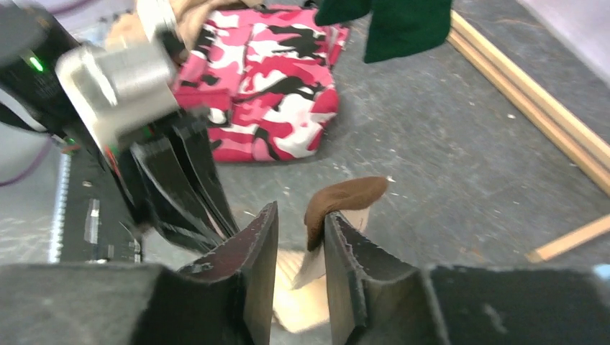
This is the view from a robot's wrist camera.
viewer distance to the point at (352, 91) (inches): 20
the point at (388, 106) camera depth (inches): 19
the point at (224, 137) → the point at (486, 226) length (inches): 15
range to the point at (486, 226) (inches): 15
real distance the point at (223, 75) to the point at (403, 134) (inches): 12
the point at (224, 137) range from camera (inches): 18
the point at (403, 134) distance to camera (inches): 18
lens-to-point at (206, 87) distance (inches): 19
